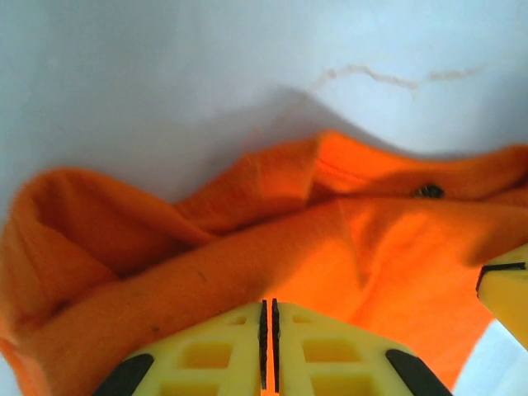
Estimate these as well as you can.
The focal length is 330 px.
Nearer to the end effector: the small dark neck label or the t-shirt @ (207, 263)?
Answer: t-shirt
